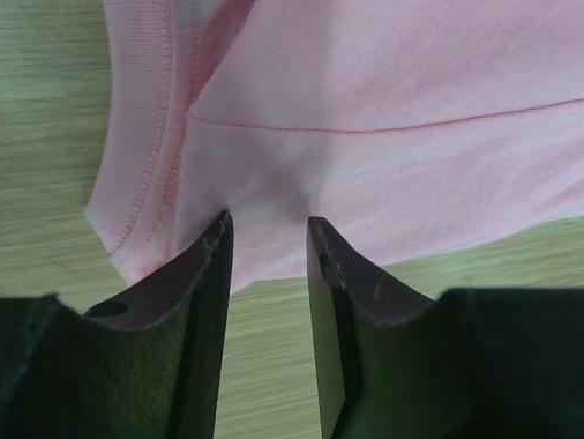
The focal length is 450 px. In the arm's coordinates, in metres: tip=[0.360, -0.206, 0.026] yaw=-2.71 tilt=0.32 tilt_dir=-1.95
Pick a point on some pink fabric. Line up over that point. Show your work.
Pink fabric: at (413, 66)
Going straight down, the gripper lands at: (270, 216)
Gap right in the picture ≈ 0.039 m
Gap up in the picture ≈ 0.052 m
Picture right, in the arm's axes = (cos(yaw), sin(yaw)) = (cos(-2.71), sin(-2.71)) = (-0.908, -0.418)
Picture up, in the arm's axes = (-sin(yaw), cos(yaw)) = (0.418, -0.908)
Move = gap right × picture right + gap up × picture up = 0.039 × (-0.908, -0.418) + 0.052 × (0.418, -0.908) = (-0.014, -0.064) m
Target = tip + move = (0.360, -0.206) + (-0.014, -0.064) = (0.346, -0.270) m
Length of the move = √((-0.014)² + (-0.064)²) = 0.066 m
Lined up already (within 0.02 m)? 0.066 ≥ 0.02, so no
